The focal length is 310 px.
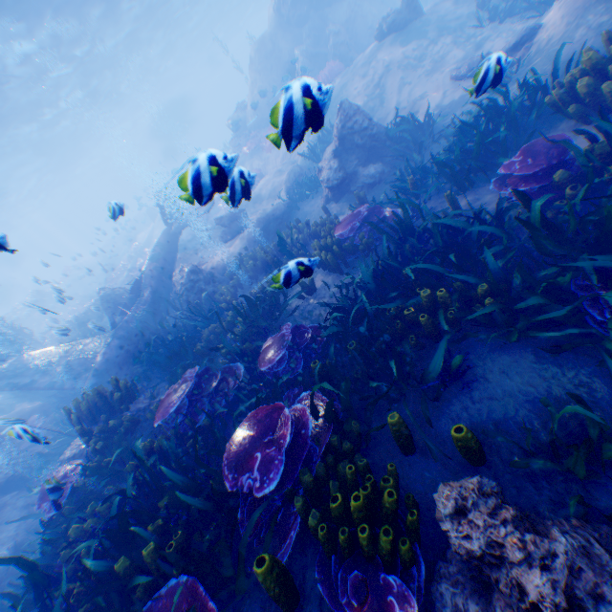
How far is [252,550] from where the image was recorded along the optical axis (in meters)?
3.25

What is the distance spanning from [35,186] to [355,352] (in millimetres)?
54529

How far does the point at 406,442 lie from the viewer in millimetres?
3467

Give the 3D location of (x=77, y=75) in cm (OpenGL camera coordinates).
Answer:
(-1776, 1798, -2383)

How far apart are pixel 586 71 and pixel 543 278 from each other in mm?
3426

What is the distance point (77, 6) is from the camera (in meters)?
17.2

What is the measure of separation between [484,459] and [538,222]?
2.65 meters

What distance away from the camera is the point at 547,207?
4469 mm

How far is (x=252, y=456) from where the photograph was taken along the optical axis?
3.24m

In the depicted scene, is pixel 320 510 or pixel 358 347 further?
pixel 358 347

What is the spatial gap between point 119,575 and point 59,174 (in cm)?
5796

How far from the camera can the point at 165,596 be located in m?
2.88

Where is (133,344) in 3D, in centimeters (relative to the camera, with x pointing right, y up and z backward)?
(-579, -130, -1027)

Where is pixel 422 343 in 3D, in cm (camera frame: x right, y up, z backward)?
(173, -56, -455)

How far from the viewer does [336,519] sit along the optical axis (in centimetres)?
285

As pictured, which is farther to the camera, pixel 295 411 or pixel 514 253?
pixel 514 253

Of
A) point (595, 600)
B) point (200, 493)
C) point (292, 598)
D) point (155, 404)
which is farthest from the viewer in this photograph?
point (155, 404)

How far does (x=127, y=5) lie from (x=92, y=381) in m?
26.1

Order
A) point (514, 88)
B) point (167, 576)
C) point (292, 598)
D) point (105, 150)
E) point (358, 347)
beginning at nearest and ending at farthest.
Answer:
point (292, 598)
point (167, 576)
point (358, 347)
point (514, 88)
point (105, 150)

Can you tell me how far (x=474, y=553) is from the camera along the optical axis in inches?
86.7

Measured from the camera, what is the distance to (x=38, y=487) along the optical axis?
7914mm

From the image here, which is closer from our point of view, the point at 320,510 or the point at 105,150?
the point at 320,510

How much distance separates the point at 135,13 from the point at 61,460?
99.3 feet
